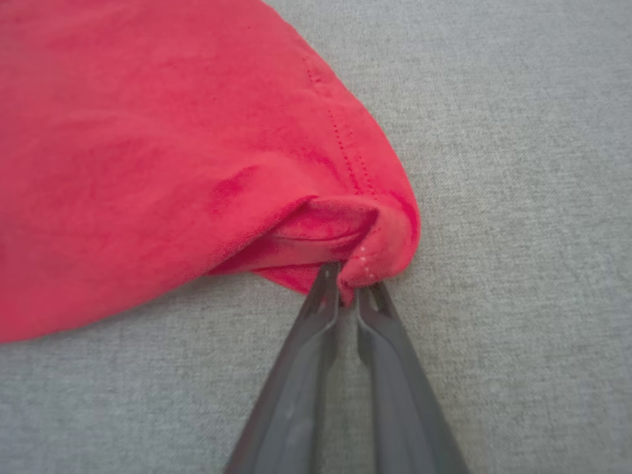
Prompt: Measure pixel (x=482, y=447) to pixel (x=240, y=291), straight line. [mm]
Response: 81 millimetres

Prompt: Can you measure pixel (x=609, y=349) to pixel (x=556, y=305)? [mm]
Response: 18 millimetres

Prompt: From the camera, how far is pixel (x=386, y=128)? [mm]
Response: 127 millimetres

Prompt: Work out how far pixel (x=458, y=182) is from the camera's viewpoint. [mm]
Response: 108 millimetres

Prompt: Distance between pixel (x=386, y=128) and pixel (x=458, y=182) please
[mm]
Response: 37 millimetres

